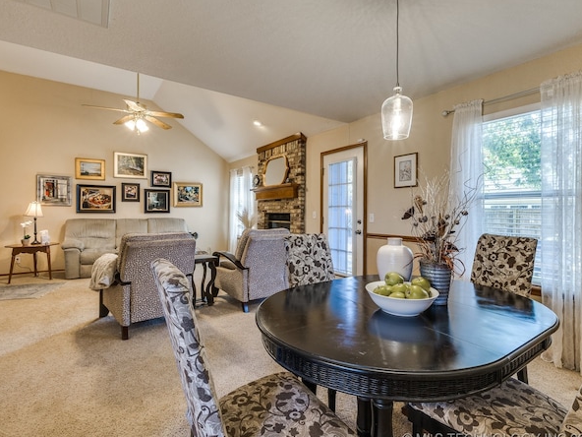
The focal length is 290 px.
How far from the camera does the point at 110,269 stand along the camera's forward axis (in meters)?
2.68

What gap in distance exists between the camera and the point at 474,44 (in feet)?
7.35

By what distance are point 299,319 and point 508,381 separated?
0.90 m

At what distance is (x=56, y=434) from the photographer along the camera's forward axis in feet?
5.02

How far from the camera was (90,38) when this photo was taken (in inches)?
85.4

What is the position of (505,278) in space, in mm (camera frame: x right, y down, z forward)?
(1420, 393, 1935)

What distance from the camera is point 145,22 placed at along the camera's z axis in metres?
1.98

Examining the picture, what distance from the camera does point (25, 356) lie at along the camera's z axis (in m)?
2.34

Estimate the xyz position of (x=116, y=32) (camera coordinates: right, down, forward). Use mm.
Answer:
(-1269, -1347, 2093)

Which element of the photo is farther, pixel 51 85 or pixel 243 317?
pixel 51 85

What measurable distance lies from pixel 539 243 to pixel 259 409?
2.55 meters

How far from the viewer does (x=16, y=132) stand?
529 centimetres

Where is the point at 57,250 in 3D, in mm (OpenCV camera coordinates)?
(-4556, 622, 5640)

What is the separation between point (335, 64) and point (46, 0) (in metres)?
2.04

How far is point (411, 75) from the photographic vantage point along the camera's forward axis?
9.07 ft

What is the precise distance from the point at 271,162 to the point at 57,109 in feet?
14.2

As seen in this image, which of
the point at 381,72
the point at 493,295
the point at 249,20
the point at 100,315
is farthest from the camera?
the point at 100,315

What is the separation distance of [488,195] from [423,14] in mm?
1710

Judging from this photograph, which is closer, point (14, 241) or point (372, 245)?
point (372, 245)

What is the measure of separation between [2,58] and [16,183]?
2109mm

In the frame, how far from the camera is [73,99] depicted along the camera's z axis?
5.81 meters

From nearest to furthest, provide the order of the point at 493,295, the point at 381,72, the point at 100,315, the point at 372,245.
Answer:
the point at 493,295
the point at 381,72
the point at 100,315
the point at 372,245

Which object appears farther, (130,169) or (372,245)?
(130,169)
